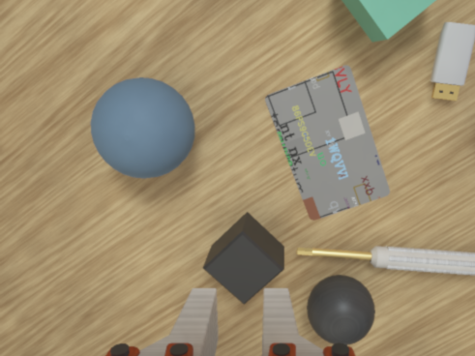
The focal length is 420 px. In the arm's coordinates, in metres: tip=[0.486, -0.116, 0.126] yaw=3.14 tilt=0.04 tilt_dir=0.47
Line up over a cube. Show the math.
Cube: at (245, 258)
Going straight down, the gripper lands at: (261, 194)
Offset right in the picture: about -0.008 m
Offset up in the picture: about -0.028 m
Picture right, in the arm's axes = (cos(yaw), sin(yaw)) = (cos(3.14), sin(3.14)) = (-1.000, 0.002)
Picture up, in the arm's axes = (-sin(yaw), cos(yaw)) = (-0.002, -1.000)
Move = offset right * picture right + offset up * picture up = -0.008 * (-1.000, 0.002) + (-0.028) * (-0.002, -1.000) = (0.008, 0.028) m
Target = tip + move = (0.486, -0.116) + (0.008, 0.028) = (0.494, -0.088) m
Length of the move = sqrt(0.008^2 + 0.028^2) = 0.029 m
Lined up already (within 0.02 m)? 0.029 >= 0.02, so no
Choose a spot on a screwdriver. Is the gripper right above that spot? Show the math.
Screwdriver: at (415, 259)
Going straight down, the gripper lands at: (261, 194)
Offset right in the picture: about 0.098 m
Offset up in the picture: about -0.038 m
Picture right, in the arm's axes = (cos(yaw), sin(yaw)) = (cos(3.14), sin(3.14)) = (-1.000, 0.002)
Picture up, in the arm's axes = (-sin(yaw), cos(yaw)) = (-0.002, -1.000)
Move = offset right * picture right + offset up * picture up = 0.098 * (-1.000, 0.002) + (-0.038) * (-0.002, -1.000) = (-0.098, 0.038) m
Target = tip + move = (0.486, -0.116) + (-0.098, 0.038) = (0.388, -0.078) m
Length of the move = sqrt((-0.098)^2 + 0.038^2) = 0.105 m
Lined up (within 0.02 m)? 0.105 >= 0.02, so no
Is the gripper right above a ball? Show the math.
Ball: at (341, 310)
Going straight down, the gripper lands at: (261, 194)
Offset right in the picture: about 0.048 m
Offset up in the picture: about -0.058 m
Picture right, in the arm's axes = (cos(yaw), sin(yaw)) = (cos(3.14), sin(3.14)) = (-1.000, 0.002)
Picture up, in the arm's axes = (-sin(yaw), cos(yaw)) = (-0.002, -1.000)
Move = offset right * picture right + offset up * picture up = 0.048 * (-1.000, 0.002) + (-0.058) * (-0.002, -1.000) = (-0.048, 0.058) m
Target = tip + move = (0.486, -0.116) + (-0.048, 0.058) = (0.438, -0.058) m
Length of the move = sqrt((-0.048)^2 + 0.058^2) = 0.075 m
Lined up (within 0.02 m)? 0.075 >= 0.02, so no
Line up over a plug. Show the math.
Plug: at (452, 59)
Going straight down, the gripper lands at: (261, 194)
Offset right in the picture: about 0.110 m
Offset up in the picture: about 0.084 m
Picture right, in the arm's axes = (cos(yaw), sin(yaw)) = (cos(3.14), sin(3.14)) = (-1.000, 0.002)
Picture up, in the arm's axes = (-sin(yaw), cos(yaw)) = (-0.002, -1.000)
Move = offset right * picture right + offset up * picture up = 0.110 * (-1.000, 0.002) + 0.084 * (-0.002, -1.000) = (-0.110, -0.084) m
Target = tip + move = (0.486, -0.116) + (-0.110, -0.084) = (0.376, -0.200) m
Length of the move = sqrt((-0.110)^2 + (-0.084)^2) = 0.138 m
Lined up already (within 0.02 m)? 0.138 >= 0.02, so no
